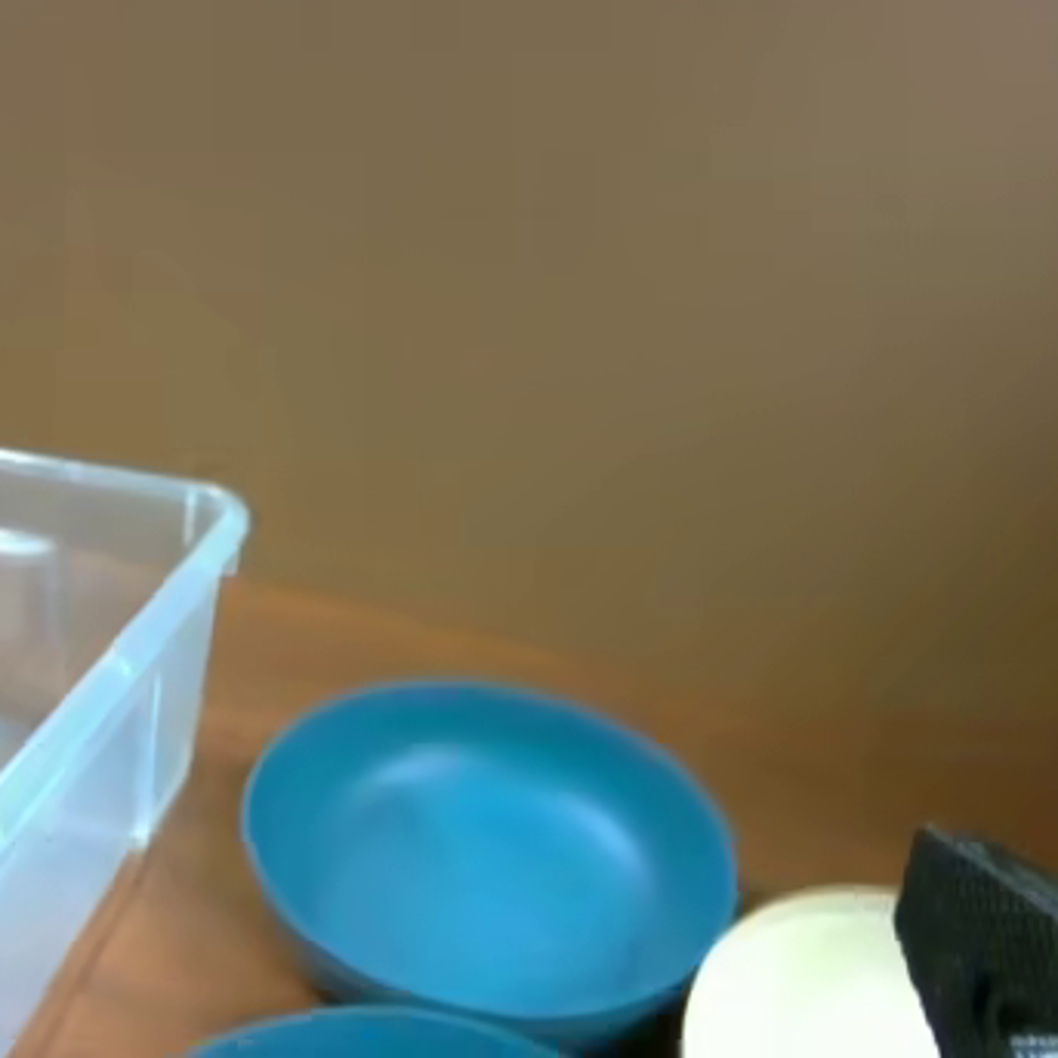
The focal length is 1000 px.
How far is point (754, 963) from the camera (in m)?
0.357
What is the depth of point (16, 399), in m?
0.655
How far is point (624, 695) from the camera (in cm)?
60.6
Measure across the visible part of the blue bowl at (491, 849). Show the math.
Real size ≈ 19.9 cm
Edge pixels: (243, 803), (731, 910)
Size in pixels = √((731 - 243)² + (910 - 803)²) = 500 px
